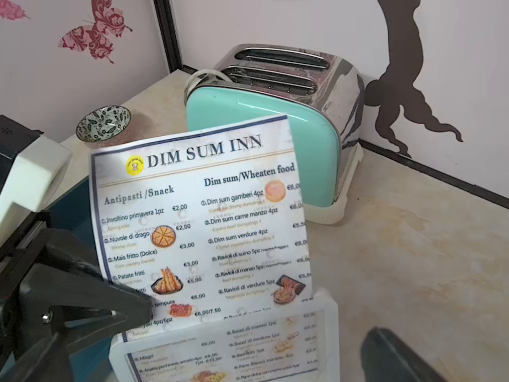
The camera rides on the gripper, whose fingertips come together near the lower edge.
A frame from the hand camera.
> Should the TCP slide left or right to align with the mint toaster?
Right, as far as I can tell.
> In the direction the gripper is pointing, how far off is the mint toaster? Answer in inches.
16.7 in or so.
